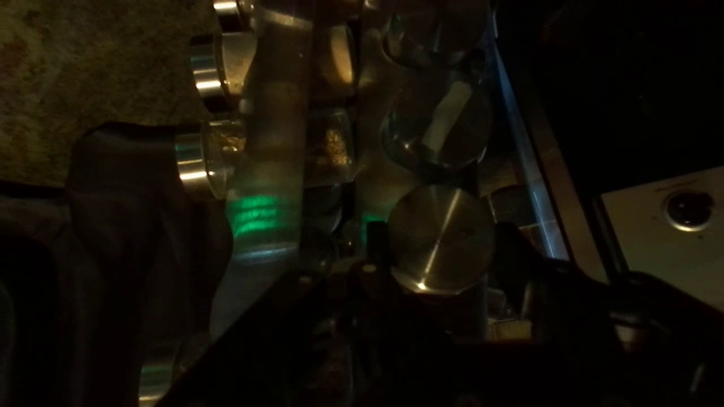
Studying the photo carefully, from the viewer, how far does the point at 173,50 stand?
15.26 inches

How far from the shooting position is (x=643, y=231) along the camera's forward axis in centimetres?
20.7

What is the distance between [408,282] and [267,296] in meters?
0.066

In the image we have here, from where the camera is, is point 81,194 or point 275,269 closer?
point 275,269

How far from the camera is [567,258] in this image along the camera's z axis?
24.3cm

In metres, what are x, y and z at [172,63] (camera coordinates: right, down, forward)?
(-0.186, -0.137, 0.401)

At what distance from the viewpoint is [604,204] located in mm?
220

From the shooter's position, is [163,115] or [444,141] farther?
[163,115]

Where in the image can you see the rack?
(277,113)

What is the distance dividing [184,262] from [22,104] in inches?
10.04

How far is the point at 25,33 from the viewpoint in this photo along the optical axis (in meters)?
0.358

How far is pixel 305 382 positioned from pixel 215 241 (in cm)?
47.5

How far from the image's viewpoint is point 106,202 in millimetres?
564

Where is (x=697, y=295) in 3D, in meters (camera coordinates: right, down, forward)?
(0.154, 0.042, 0.193)

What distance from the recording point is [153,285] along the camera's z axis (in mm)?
595

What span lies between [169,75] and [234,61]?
274 mm

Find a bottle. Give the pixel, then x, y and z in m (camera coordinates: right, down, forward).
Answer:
[441,265], at (0.029, 0.023, 0.158)

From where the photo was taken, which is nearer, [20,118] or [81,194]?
[20,118]

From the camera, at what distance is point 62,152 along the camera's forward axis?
50.8 centimetres
